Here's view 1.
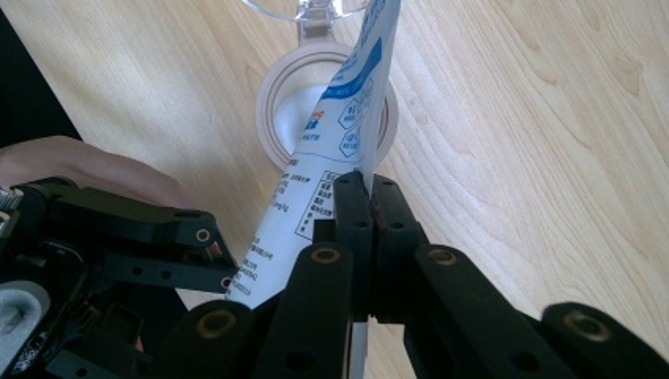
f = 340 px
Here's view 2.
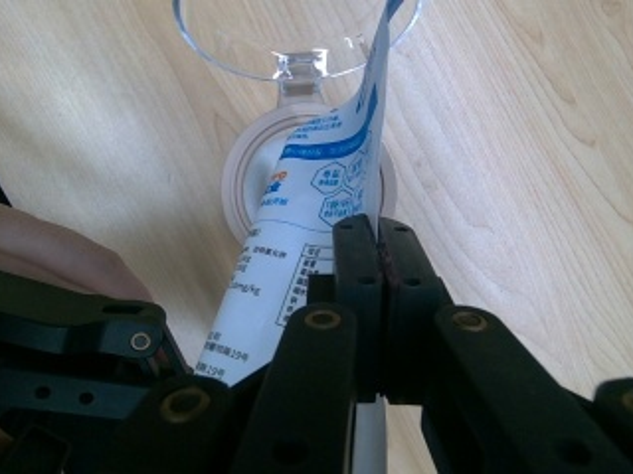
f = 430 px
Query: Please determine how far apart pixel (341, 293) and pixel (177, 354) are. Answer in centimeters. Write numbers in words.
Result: seven centimetres
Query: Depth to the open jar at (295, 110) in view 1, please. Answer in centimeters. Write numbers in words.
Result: nineteen centimetres
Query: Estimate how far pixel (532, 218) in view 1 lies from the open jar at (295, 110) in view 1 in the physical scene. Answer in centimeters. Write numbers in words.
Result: twenty-three centimetres
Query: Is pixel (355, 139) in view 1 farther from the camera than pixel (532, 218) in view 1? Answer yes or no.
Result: no
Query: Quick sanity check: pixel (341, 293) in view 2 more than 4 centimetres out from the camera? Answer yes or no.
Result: yes
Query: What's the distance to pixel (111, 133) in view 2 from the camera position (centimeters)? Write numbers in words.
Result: twenty-eight centimetres
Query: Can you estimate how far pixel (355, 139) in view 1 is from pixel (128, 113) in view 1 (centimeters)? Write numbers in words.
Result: twenty-two centimetres
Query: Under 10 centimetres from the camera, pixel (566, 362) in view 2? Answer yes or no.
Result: no
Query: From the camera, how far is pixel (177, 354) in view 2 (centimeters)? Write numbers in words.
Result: thirteen centimetres
